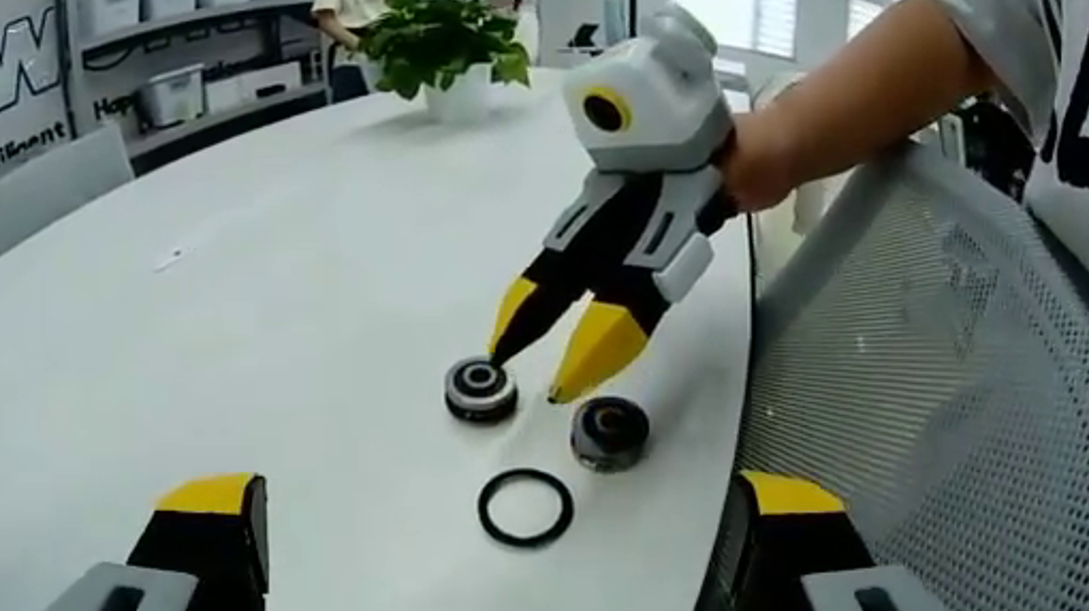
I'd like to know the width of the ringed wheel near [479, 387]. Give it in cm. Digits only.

4.0

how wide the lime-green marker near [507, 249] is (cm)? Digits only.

Lime-green marker not found.

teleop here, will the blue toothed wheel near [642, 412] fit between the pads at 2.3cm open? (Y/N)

Can't see any blue toothed wheel.

